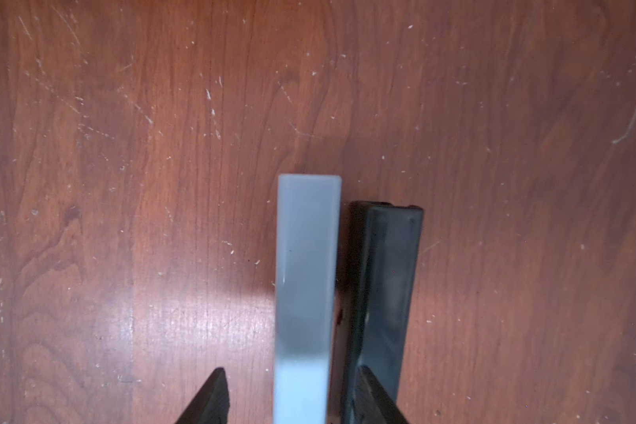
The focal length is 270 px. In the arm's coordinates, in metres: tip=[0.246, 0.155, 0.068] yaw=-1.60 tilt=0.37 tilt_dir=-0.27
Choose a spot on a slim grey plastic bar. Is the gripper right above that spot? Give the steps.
Slim grey plastic bar: at (306, 266)
Going straight down, the gripper lands at: (293, 348)
Offset right in the image ≈ 0.005 m
Offset up in the image ≈ 0.035 m
Image right, in the arm's axes = (cos(yaw), sin(yaw)) = (cos(-1.60), sin(-1.60)) = (-0.029, -1.000)
Image up, in the arm's axes = (-sin(yaw), cos(yaw)) = (1.000, -0.029)
Move = offset right * image right + offset up * image up = 0.005 * (-0.029, -1.000) + 0.035 * (1.000, -0.029) = (0.035, -0.006) m
Target = tip + move = (0.246, 0.155) + (0.035, -0.006) = (0.281, 0.149) m
Distance to move = sqrt(0.035^2 + (-0.006)^2) = 0.036 m
Lined up (within 0.02 m)? 0.036 >= 0.02, so no
